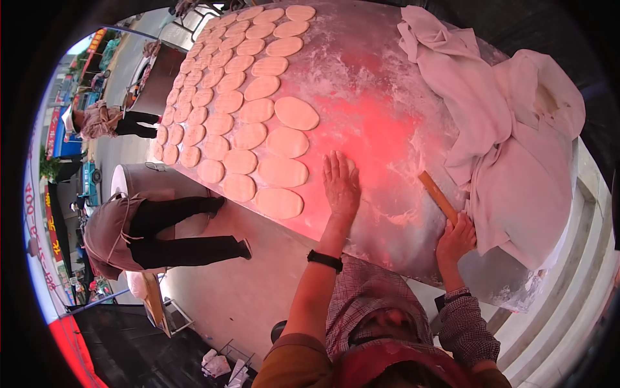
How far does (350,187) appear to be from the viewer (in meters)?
0.44

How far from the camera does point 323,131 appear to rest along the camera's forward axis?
49.0 cm

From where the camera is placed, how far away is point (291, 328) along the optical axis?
0.847 feet

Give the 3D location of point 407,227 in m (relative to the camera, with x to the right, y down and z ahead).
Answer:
(0.200, 0.054, 0.464)

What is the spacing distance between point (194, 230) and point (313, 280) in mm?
1727

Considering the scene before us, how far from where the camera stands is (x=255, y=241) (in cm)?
154.6

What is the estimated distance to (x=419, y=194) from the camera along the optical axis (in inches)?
17.56

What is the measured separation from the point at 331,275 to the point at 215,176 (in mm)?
502

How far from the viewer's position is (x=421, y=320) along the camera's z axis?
0.47m

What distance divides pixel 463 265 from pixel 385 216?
271 millimetres

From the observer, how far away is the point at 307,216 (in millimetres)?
518

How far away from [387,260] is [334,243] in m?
0.17

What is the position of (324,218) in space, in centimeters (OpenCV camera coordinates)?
(-0.7, 3.3, 50.6)

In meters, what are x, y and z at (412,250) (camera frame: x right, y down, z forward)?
(0.217, 0.115, 0.466)

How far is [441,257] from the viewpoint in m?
0.41

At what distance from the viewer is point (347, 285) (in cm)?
62.0

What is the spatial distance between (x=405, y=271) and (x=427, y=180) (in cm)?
24.0

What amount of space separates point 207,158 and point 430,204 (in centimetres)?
71.8
